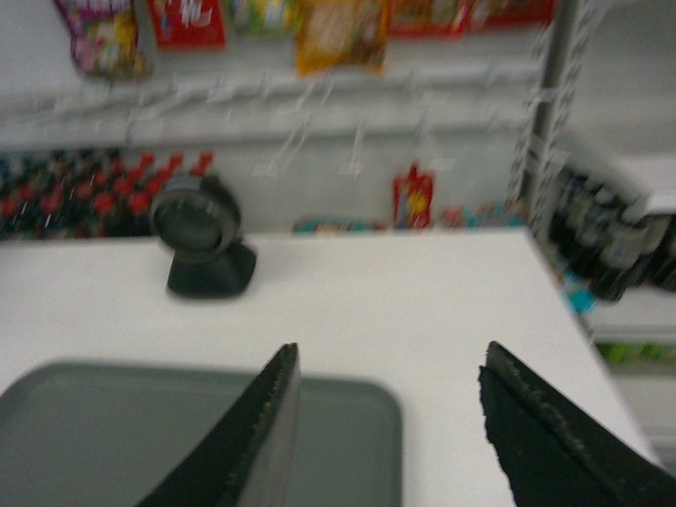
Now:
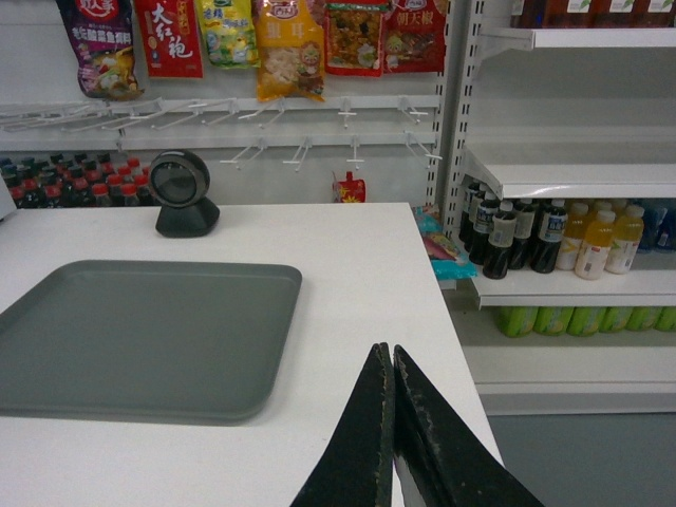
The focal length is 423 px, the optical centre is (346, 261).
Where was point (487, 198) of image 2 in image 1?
[600, 197]
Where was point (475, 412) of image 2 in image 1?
out of view
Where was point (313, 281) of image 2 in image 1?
[416, 403]
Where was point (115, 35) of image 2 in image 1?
[111, 0]
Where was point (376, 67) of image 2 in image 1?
[456, 24]
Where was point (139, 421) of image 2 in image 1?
out of view
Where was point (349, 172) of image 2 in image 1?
[413, 166]
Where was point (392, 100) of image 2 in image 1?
[474, 71]
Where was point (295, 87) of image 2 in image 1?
[346, 57]
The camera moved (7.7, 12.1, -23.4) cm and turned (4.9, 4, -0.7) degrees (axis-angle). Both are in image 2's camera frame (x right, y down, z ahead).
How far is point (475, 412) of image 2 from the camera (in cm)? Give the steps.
In image 1: out of view, so can't triangulate
Depth ~ 38.6 cm
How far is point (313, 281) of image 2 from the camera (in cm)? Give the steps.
In image 1: (416, 403)
Lens distortion: small
Corrected for the turn = (416, 403) rotated by (-4.9, -4, 0.7) degrees = (386, 444)
Disparity in y = 444 - 281 = 163 px
Pixels from centre = 444 - 261 = 183 px
Depth = (focal length * move down - pixels from centre * move ahead) / disparity = (423 * 12.1 - 183 * (-23.4)) / 163 = (5118.3 - (-4282.2)) / 163 = 9400.5 / 163 = 57.7 cm
